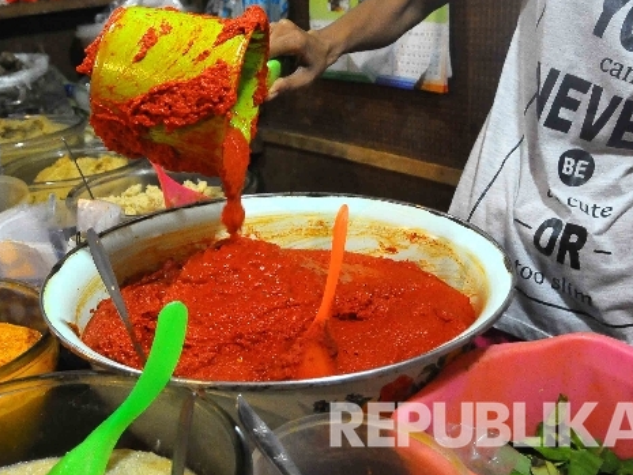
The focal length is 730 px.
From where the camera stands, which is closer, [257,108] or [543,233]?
[257,108]

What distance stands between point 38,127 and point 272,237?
4.46 feet

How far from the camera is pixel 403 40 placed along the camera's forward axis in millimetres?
2508

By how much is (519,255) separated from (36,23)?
2569 millimetres

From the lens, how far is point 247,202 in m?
1.43

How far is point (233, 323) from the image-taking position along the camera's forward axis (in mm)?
1088

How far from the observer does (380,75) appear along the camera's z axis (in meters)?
2.66

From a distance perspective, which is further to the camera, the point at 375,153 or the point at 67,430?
the point at 375,153

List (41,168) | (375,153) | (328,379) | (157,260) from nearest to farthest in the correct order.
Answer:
(328,379), (157,260), (41,168), (375,153)

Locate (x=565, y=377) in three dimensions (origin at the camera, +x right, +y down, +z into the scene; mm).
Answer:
(322, 183, 983)

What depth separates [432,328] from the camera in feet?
3.68

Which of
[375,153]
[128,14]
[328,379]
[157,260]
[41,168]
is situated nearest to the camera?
[328,379]

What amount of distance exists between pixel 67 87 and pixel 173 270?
1953 millimetres

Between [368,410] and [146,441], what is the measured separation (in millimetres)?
269

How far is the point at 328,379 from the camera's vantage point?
0.83 metres

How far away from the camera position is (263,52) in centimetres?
120

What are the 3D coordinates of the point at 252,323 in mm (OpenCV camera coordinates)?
(-97, 129, 1089)

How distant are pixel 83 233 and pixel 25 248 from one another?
115 millimetres

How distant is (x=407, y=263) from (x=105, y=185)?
0.95m

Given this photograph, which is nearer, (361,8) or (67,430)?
(67,430)

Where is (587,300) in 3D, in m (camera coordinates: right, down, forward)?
(0.53, 0.12, 1.49)

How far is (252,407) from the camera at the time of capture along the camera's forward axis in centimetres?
85

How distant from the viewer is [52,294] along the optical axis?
1.09m
